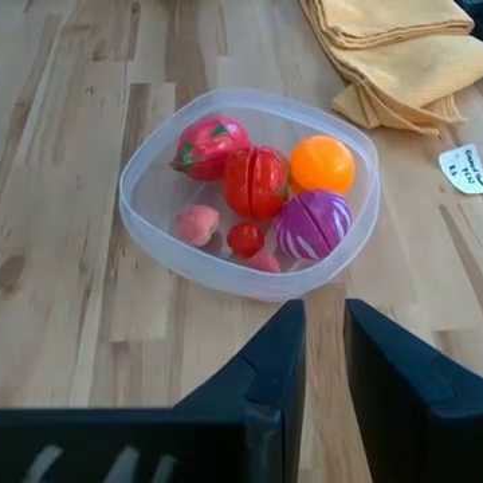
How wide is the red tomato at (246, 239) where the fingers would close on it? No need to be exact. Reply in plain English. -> The red tomato at (246, 239): about 26 millimeters.
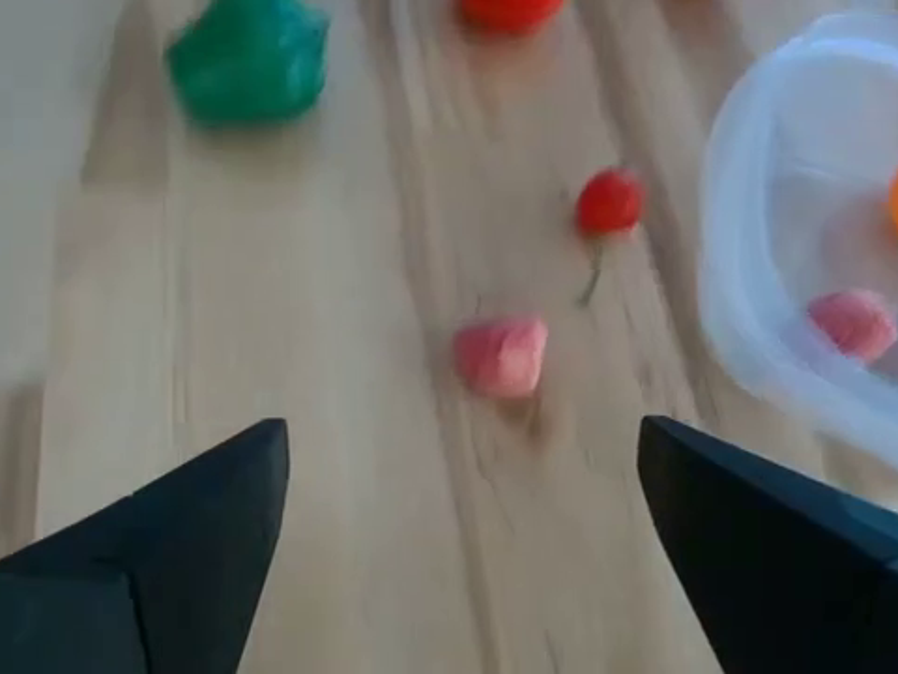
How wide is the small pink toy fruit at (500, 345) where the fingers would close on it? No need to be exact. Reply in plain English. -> The small pink toy fruit at (500, 345): about 29 millimeters.
